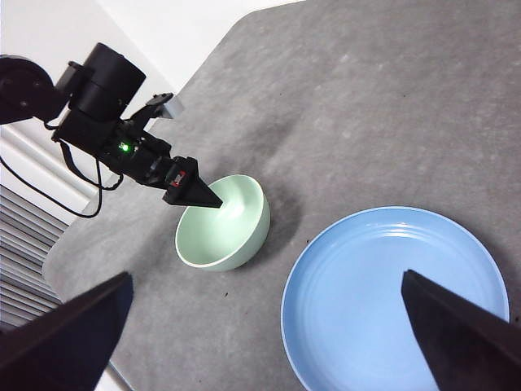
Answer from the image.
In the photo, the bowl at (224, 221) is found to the left of the gripper.
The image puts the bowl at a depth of 53.0 centimetres.
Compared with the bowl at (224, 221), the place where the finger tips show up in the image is lower.
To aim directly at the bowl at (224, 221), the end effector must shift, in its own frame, down.
